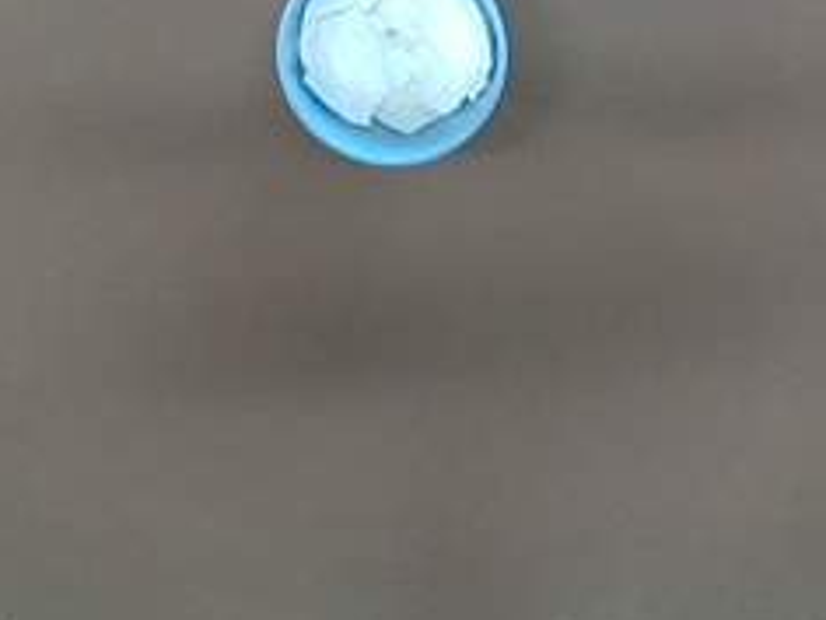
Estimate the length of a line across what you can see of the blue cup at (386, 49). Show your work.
Actual size ≈ 7.9 cm
Edge pixels: (278, 49), (505, 49)
Size in pixels = 505 - 278 = 227 px
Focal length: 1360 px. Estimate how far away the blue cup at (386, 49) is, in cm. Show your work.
Distance from the camera = focal length · actual size / size in pixels = 1360 · 7.9 / 227 = 47.3 cm
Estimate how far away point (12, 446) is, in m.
0.623
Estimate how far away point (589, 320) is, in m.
0.605
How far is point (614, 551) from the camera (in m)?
0.640
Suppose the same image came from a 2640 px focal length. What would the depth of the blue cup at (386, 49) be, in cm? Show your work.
Distance from the camera = focal length · actual size / size in pixels = 2640 · 7.9 / 227 = 91.9 cm
